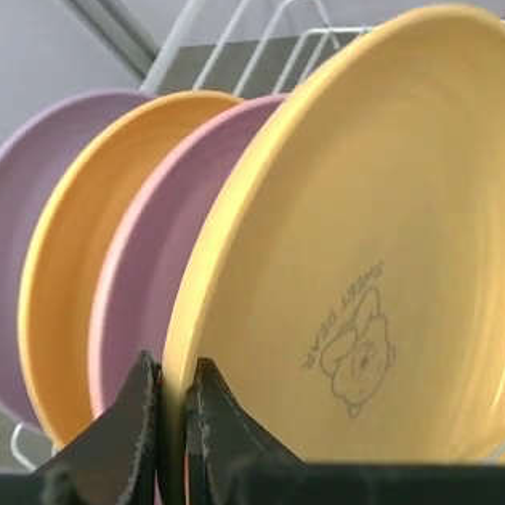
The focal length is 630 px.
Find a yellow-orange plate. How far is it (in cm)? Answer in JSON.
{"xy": [84, 210], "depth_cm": 26.2}
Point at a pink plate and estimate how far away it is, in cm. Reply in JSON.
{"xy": [16, 185], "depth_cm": 30.3}
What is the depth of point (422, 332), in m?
0.213
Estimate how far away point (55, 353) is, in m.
0.261
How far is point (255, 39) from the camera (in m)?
0.520
